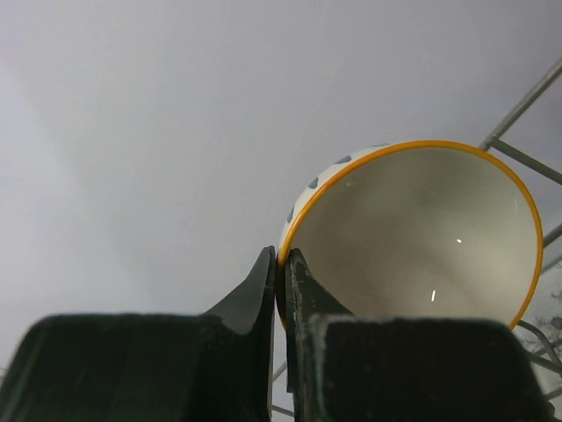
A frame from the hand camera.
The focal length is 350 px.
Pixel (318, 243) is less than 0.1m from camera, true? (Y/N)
N
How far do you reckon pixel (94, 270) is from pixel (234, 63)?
Around 0.307m
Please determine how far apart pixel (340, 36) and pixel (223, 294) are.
Around 0.300m
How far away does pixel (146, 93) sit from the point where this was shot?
Around 0.276m
